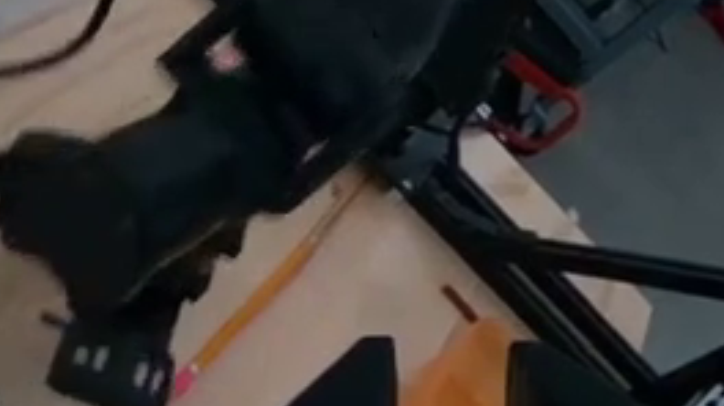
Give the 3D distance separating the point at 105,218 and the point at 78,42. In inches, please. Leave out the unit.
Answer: 14.0
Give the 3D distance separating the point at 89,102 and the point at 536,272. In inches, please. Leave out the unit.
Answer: 17.1
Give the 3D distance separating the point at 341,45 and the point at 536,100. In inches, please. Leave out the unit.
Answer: 90.5
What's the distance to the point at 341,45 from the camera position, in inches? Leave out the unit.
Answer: 14.4
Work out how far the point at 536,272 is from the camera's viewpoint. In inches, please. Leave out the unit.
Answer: 33.0
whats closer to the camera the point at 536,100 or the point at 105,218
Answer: point at 105,218
